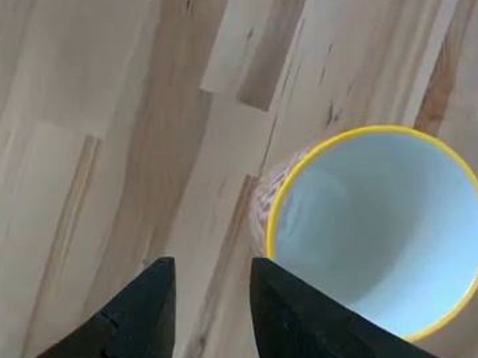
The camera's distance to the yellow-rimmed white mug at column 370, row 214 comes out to 0.266 metres.
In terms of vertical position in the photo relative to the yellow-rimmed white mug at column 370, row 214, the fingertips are further down.
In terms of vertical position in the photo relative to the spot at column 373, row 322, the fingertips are further up.
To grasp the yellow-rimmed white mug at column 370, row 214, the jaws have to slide right.
